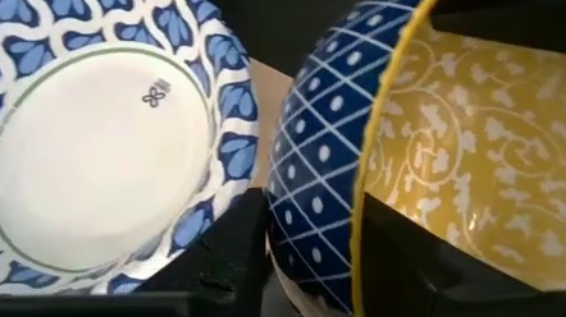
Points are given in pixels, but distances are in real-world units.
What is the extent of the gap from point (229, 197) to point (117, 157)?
0.089 meters

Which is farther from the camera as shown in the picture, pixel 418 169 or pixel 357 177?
pixel 418 169

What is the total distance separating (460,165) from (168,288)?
4.60 inches

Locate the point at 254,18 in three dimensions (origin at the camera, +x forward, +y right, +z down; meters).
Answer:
(0.342, -0.024, -0.117)

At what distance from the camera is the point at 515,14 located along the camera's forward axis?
101mm

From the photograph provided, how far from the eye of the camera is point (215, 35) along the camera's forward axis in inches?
7.73

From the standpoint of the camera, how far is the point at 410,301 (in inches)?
2.68

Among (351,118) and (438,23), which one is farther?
(438,23)

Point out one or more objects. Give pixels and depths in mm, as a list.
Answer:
- blue lattice wall [309, 131]: 85 mm

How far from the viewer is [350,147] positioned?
0.075m

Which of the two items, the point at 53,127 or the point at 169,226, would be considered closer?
the point at 169,226

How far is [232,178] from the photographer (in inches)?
6.92

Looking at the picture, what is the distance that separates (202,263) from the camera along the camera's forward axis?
67mm

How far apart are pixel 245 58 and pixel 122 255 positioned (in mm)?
112

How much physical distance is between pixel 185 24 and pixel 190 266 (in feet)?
0.556

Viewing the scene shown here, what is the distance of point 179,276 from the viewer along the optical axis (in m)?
0.063

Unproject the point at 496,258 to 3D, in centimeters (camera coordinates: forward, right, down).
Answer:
(13.9, 7.0, 3.3)

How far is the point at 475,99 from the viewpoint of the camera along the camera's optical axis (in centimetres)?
14.1
